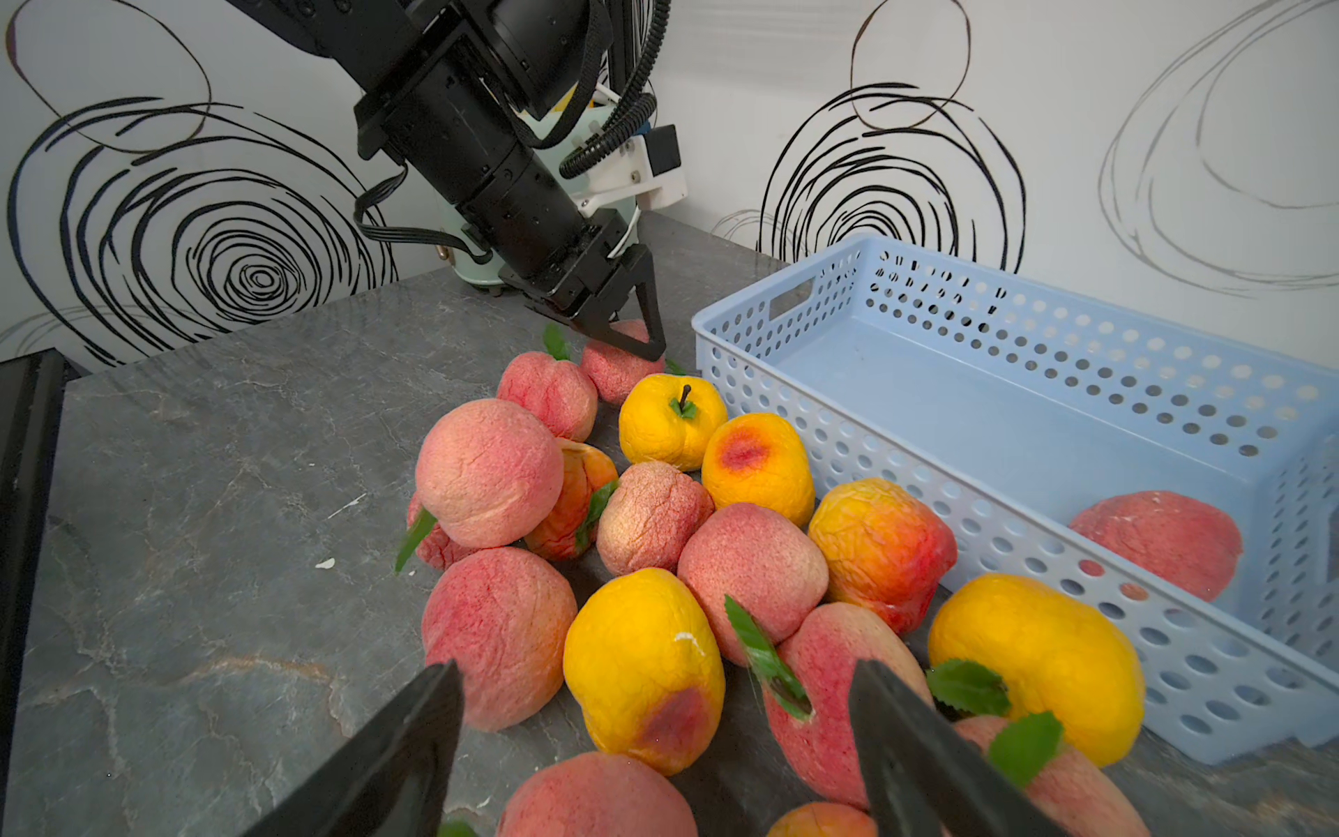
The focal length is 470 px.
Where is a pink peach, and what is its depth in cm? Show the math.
Location: (499, 612)
Opposite edges: (456, 562), (548, 700)
Size in pixels = √((548 - 456)² + (700 - 562)²) = 166 px
Actual size ≈ 6.9 cm
Distance from the camera = focal length · actual size / size in pixels = 470 · 6.9 / 166 = 19.5 cm
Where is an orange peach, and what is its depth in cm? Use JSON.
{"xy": [750, 559], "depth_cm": 20.7}
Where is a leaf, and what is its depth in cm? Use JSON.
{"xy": [964, 684], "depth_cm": 19.0}
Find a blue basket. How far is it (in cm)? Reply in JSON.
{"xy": [964, 381], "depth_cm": 41.2}
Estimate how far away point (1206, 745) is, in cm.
20.1
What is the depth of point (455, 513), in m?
0.21
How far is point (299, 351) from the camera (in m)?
0.47
